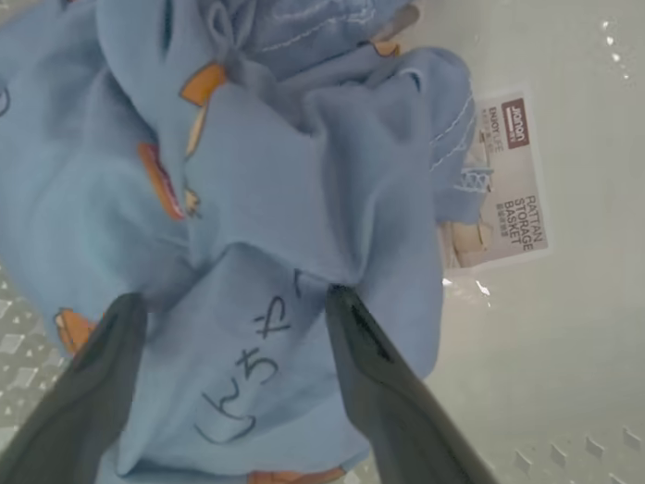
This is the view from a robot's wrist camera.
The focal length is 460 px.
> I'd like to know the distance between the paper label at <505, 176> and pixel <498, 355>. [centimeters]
7.1 cm.
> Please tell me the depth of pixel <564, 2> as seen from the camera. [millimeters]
169 mm.
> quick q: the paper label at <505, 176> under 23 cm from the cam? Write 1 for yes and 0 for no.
1
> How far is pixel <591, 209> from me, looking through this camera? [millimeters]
185 mm.
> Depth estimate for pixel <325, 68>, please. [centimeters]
14.0 cm.
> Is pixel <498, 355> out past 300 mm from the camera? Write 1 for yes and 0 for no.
0
